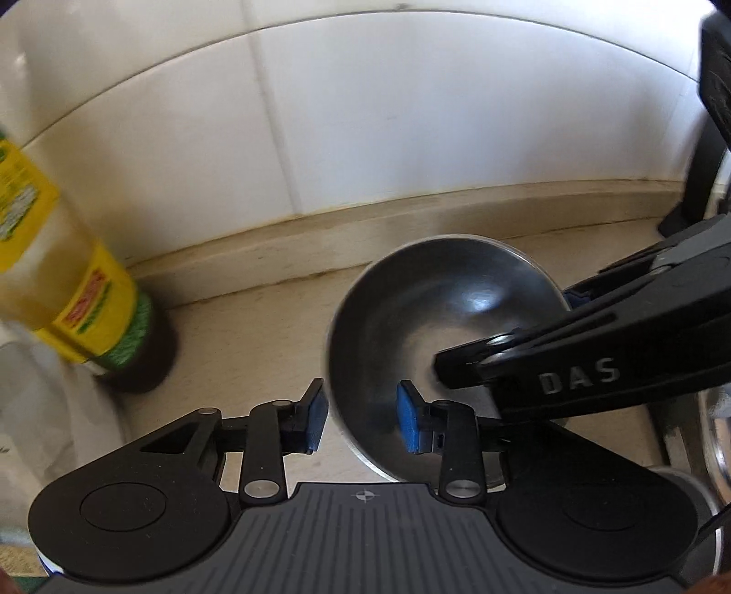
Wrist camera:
Input: How far does the camera sit from the oil bottle at column 91, row 311? (in centimeters) Tell me briefly.
Output: The camera is 13.4 cm from the oil bottle at column 91, row 311.
Input: How far does the camera sit from the spot at column 165, row 71? (in centimeters) Tell me briefly.
Output: The camera is 11.3 cm from the spot at column 165, row 71.
Input: How far does the camera sit from the steel bowl at column 438, row 311? (in centimeters) Tell me briefly.
Output: The camera is 17.3 cm from the steel bowl at column 438, row 311.
Input: How far does the camera sit from the spot at column 487, row 87? (in centimeters) Tell me briefly.
Output: The camera is 15.9 cm from the spot at column 487, row 87.
Input: How far does the camera sit from the spot at column 454, row 127? (in centimeters) Tell me briefly.
Output: The camera is 18.1 cm from the spot at column 454, row 127.
Input: How far does the camera sit from the spot at column 327, row 389? (in centimeters) Tell me briefly.
Output: The camera is 13.4 cm from the spot at column 327, row 389.
